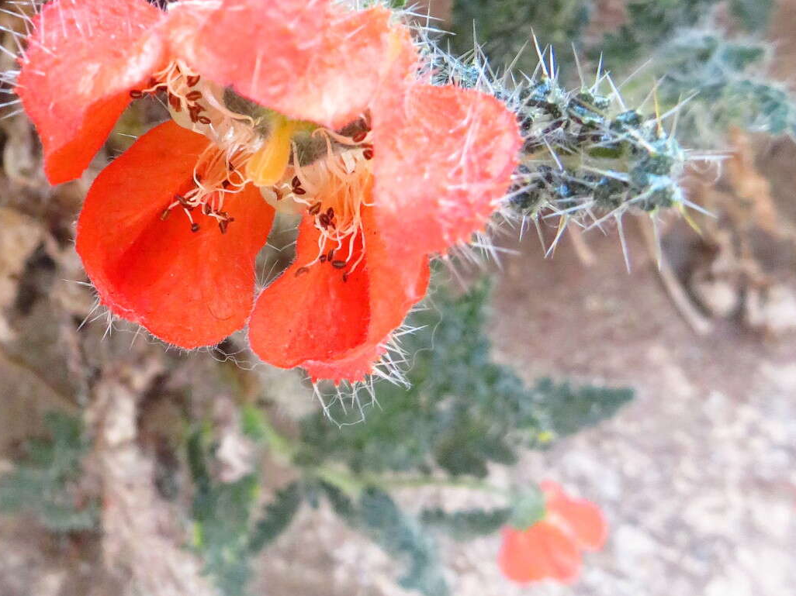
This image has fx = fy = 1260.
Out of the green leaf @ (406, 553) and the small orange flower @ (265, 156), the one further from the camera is the green leaf.
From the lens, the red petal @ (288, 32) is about 0.104 metres away.
